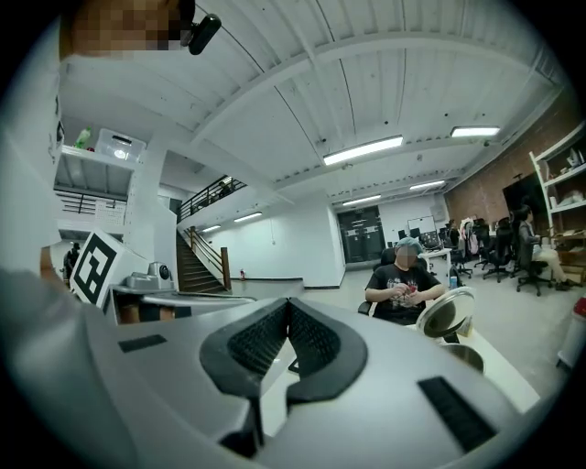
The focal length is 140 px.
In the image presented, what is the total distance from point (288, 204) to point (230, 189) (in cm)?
201.0

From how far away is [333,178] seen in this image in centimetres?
331.4

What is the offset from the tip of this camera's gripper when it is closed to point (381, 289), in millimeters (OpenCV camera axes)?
(761, 424, 877)

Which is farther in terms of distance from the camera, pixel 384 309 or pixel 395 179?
pixel 395 179

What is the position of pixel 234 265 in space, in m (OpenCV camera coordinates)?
(-2.270, 1.355, 5.305)

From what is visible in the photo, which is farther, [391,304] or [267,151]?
[267,151]

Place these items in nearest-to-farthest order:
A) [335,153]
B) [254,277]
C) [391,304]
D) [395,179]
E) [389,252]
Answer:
[391,304], [389,252], [335,153], [395,179], [254,277]

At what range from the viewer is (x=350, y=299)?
2697 millimetres

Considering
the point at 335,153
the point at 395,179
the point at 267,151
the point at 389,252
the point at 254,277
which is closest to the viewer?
the point at 389,252

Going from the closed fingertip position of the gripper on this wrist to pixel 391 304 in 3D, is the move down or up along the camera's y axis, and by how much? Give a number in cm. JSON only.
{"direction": "down", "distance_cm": 49.4}

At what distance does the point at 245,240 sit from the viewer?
514.0cm

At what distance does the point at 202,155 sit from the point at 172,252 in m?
2.284

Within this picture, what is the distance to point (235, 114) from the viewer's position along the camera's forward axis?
133.2cm

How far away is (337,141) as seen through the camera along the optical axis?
2.016 m

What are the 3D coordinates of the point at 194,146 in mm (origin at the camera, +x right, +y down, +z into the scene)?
(-1271, -1134, 1434)

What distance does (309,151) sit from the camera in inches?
88.88

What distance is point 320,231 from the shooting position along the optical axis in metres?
3.964

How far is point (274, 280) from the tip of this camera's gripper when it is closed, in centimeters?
472.6

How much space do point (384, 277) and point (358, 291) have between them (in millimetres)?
2462

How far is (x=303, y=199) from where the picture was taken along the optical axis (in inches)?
167.50

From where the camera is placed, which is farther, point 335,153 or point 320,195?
point 320,195

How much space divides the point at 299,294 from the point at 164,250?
11.620 feet

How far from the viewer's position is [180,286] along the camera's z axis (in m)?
2.766

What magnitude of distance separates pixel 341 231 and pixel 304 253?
7.049ft

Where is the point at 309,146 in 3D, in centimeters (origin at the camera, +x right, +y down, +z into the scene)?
(32.6, -145.9, 212.0)

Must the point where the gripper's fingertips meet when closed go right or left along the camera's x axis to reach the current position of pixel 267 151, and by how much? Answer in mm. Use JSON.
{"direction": "left", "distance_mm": 385}

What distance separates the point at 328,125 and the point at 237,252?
16.646 ft
